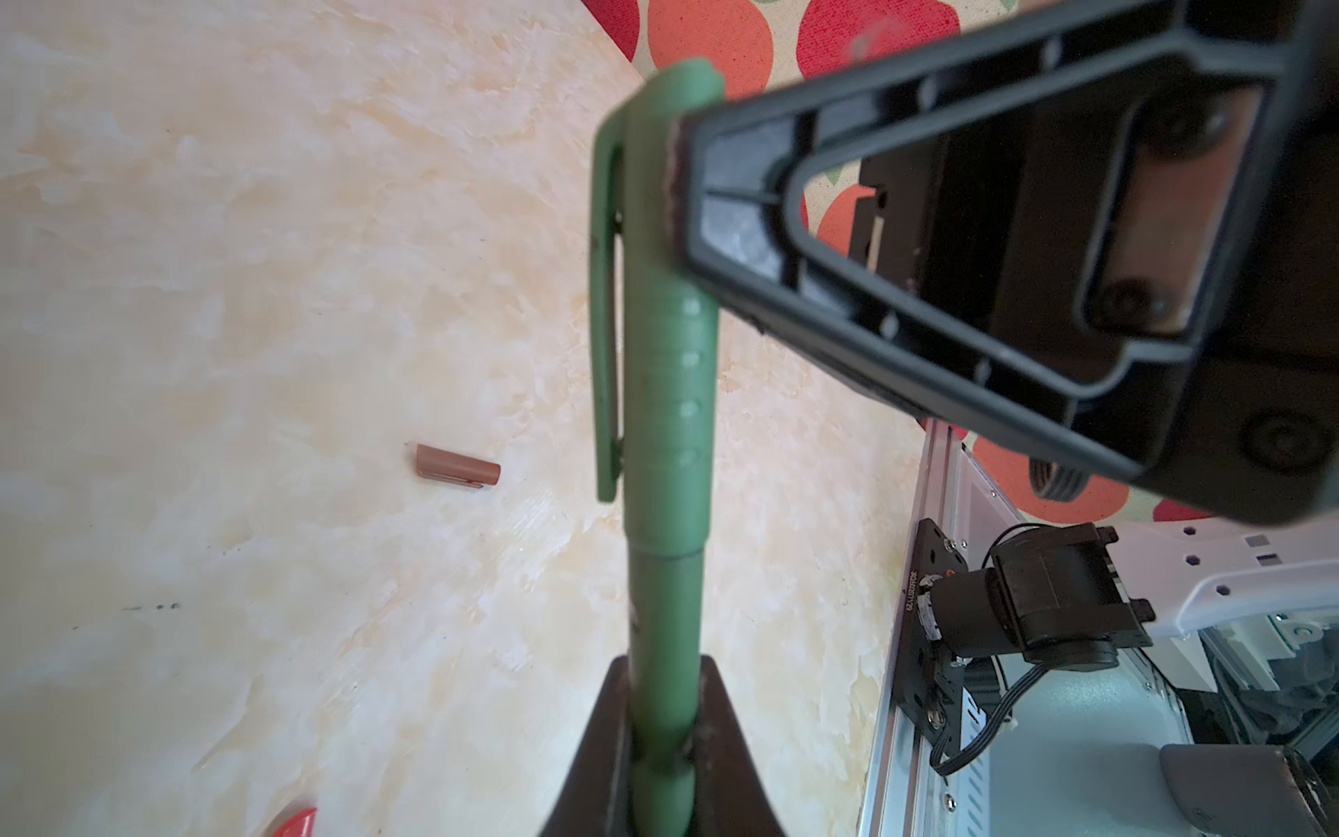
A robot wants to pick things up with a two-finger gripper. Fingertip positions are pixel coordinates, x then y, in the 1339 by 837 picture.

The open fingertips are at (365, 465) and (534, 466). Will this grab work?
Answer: Yes

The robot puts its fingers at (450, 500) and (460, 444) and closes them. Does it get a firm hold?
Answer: Yes

